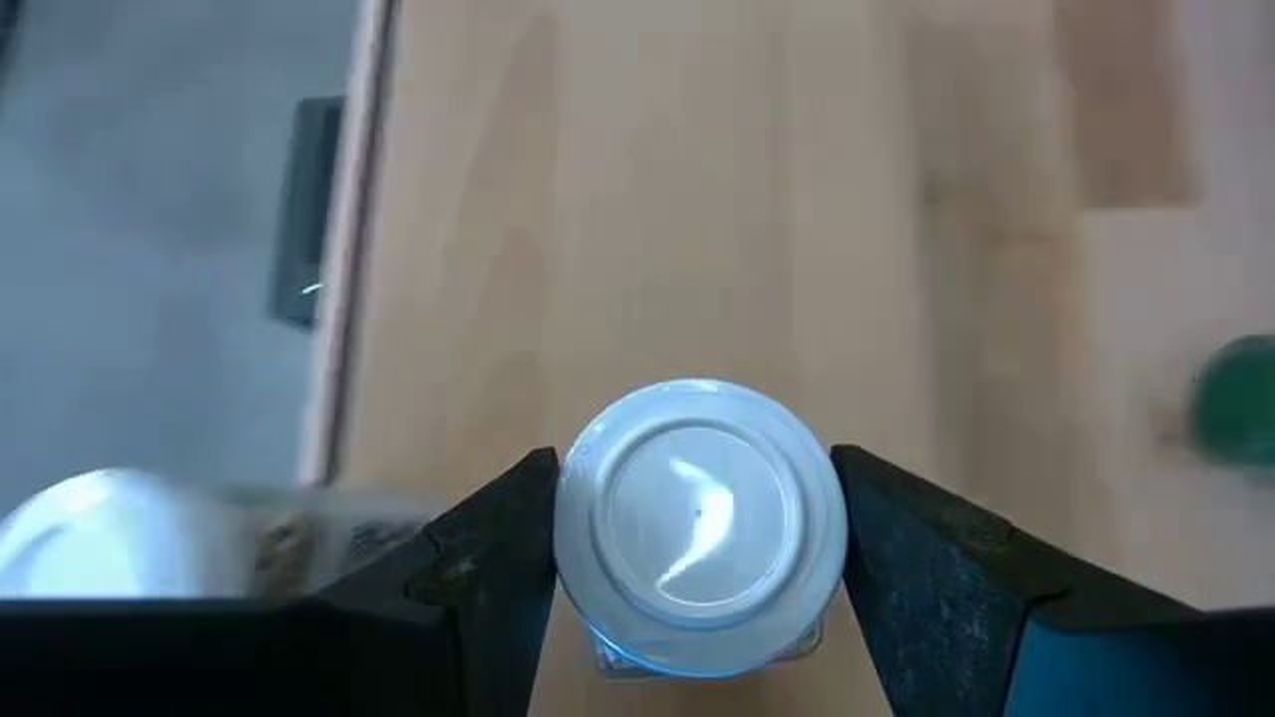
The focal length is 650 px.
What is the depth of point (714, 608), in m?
0.088
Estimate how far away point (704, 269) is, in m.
0.222
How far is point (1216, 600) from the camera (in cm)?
21.8
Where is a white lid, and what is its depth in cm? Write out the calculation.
Pixel: (702, 504)
Endpoints: (700, 381), (700, 676)
Apparent span = 676 − 381 = 295 px
Physical span ≈ 4.3 cm
Distance from the camera = focal length × physical span ÷ apparent span = 650 × 4.3 ÷ 295 = 9.5 cm
